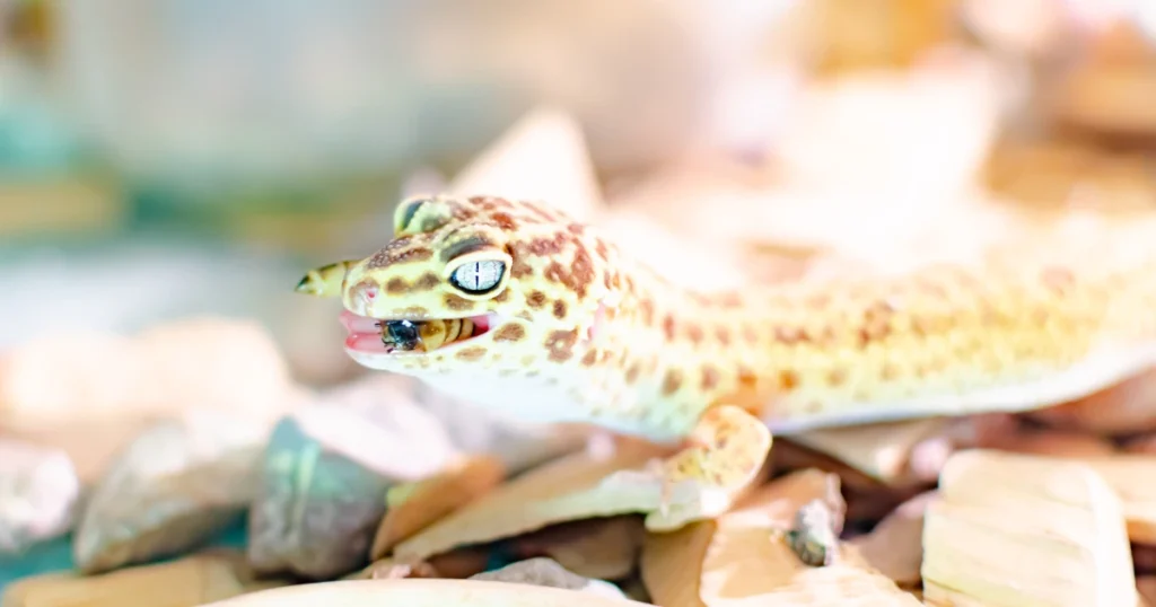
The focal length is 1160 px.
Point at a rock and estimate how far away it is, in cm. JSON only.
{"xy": [336, 482], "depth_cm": 11.0}
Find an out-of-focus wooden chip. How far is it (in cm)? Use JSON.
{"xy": [548, 501], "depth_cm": 10.9}
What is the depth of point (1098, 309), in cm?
12.7
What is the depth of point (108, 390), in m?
0.143
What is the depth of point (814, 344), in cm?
11.9
